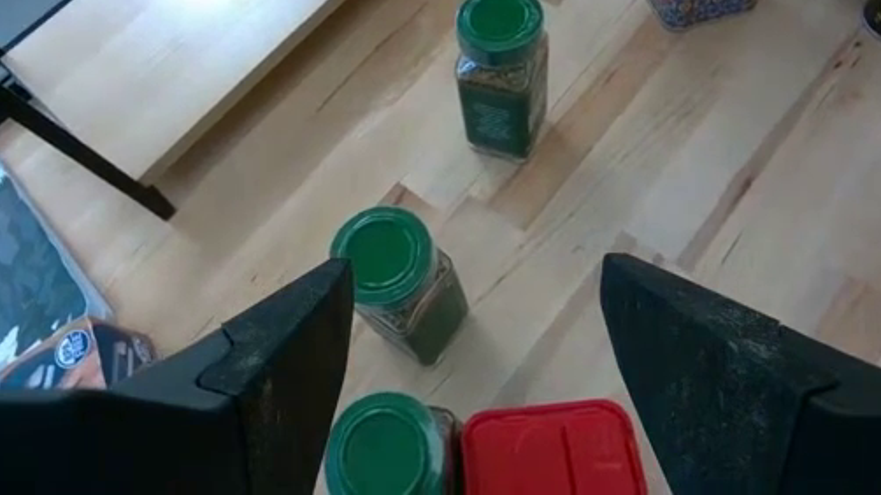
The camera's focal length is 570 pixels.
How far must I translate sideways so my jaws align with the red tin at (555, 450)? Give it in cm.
4.2 cm right
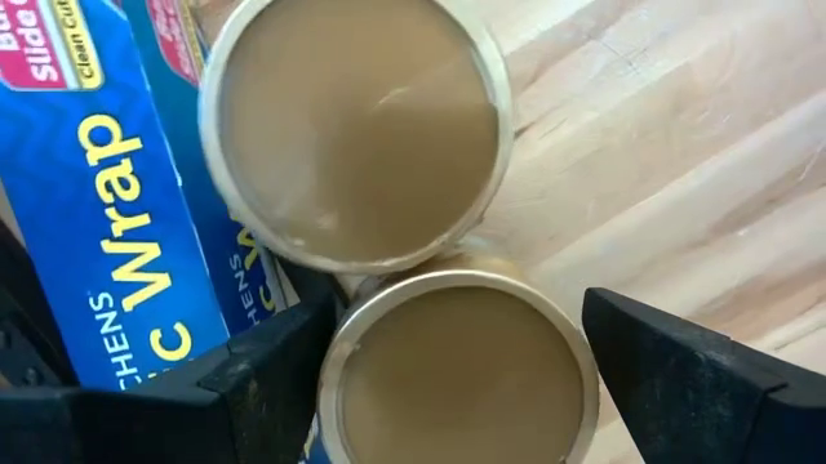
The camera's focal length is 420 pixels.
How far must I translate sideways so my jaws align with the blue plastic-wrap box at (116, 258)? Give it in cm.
10.7 cm left
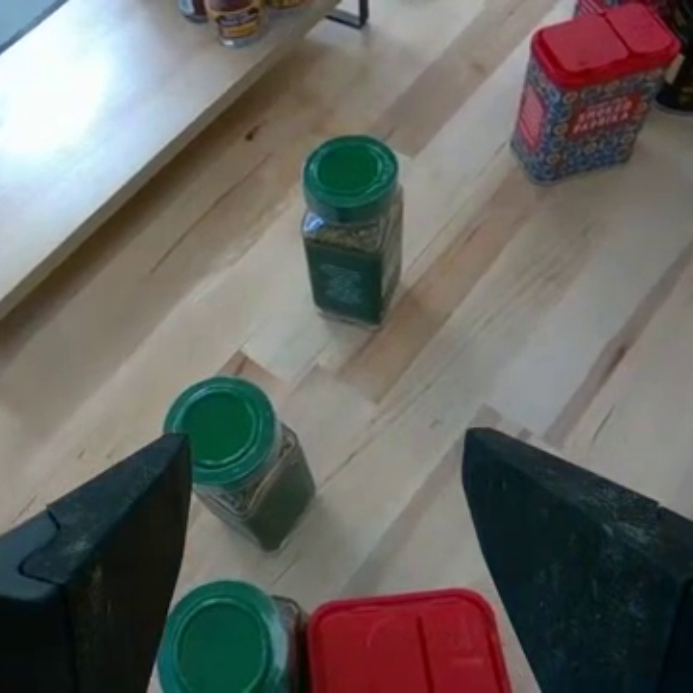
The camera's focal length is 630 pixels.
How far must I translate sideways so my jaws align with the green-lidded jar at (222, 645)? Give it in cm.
2.3 cm left
